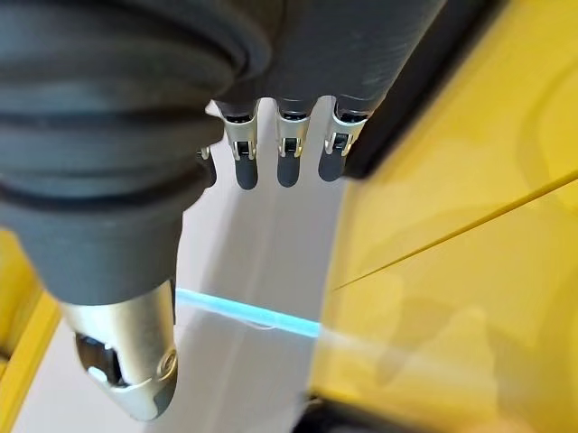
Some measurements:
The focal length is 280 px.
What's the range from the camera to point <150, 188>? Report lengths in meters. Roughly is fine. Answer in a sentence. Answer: The distance between the lens and point <150, 188> is 0.06 m.
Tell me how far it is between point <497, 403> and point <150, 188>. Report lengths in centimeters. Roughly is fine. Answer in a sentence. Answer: Between point <497, 403> and point <150, 188>, the distance is 16 cm.
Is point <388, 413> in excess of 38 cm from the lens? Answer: No
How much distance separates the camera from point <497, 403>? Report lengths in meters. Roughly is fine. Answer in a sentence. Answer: Looking through the camera, point <497, 403> is about 0.12 m away.
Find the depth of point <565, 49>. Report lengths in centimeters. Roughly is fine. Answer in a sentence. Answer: In this image, the depth of point <565, 49> is roughly 15 cm.
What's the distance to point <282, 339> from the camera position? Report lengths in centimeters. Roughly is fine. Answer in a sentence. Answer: The camera is separated from point <282, 339> by 65 cm.
